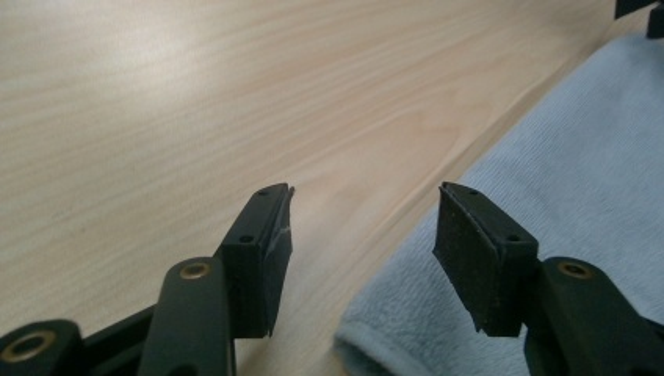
Which of these two is further from the camera: point [44, 24], point [82, 242]?
a) point [44, 24]
b) point [82, 242]
Answer: a)
Which of these two is further from the camera: point [469, 254], point [562, 44]?
a) point [469, 254]
b) point [562, 44]
Answer: b)
Which of these two is further from the camera: point [431, 298], point [207, 143]?
a) point [431, 298]
b) point [207, 143]
Answer: b)
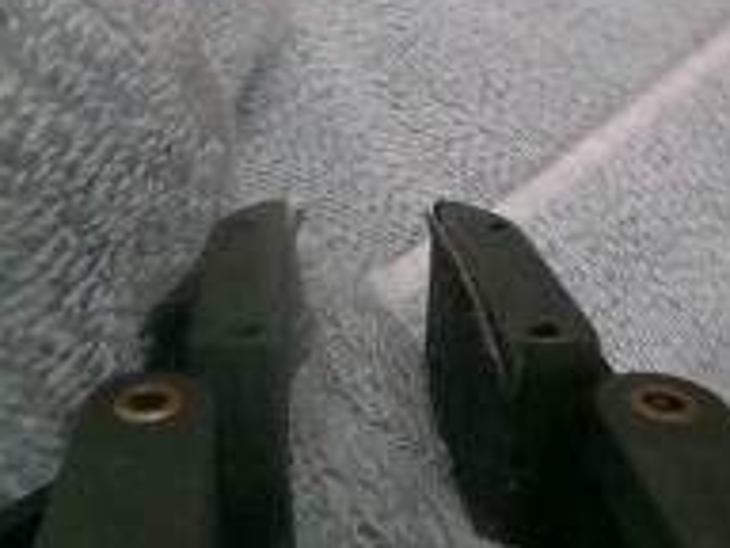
Which of these two is further from the camera: point [412, 409], point [458, 100]?
a) point [458, 100]
b) point [412, 409]
Answer: a)
Which of these two is further from the camera: point [85, 249], point [678, 78]?
a) point [678, 78]
b) point [85, 249]
Answer: a)
Which of these two is further from the camera: point [420, 431], point [583, 412]?
a) point [420, 431]
b) point [583, 412]
Answer: a)
